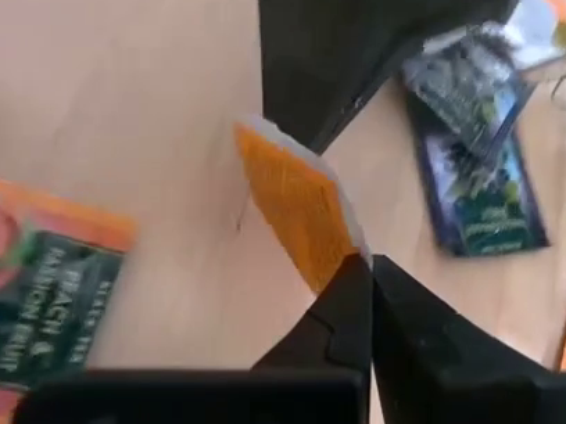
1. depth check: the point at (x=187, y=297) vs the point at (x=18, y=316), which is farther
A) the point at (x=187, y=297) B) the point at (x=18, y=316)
A
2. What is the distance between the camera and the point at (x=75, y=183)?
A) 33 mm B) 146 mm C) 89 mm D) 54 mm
B
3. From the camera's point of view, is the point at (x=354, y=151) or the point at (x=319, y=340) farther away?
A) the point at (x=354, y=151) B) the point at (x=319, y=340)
A
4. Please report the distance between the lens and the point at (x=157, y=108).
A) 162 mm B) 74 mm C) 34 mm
A
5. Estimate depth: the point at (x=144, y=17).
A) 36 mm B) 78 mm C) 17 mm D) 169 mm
D
